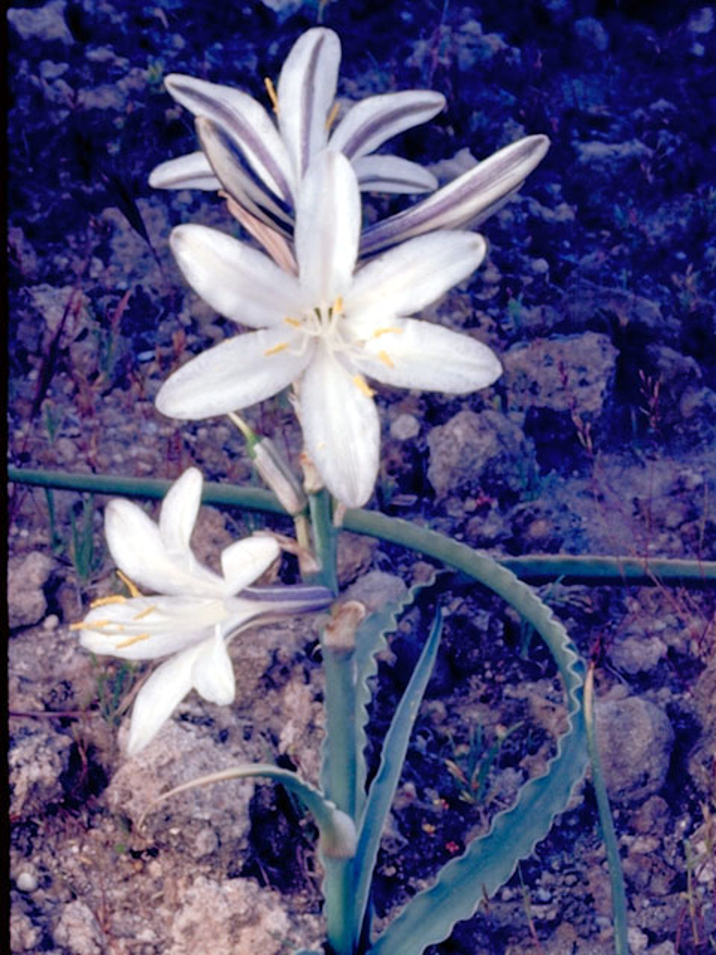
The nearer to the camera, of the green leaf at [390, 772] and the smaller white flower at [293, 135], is the smaller white flower.
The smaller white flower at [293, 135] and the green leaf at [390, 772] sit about 19.6 cm from each other.
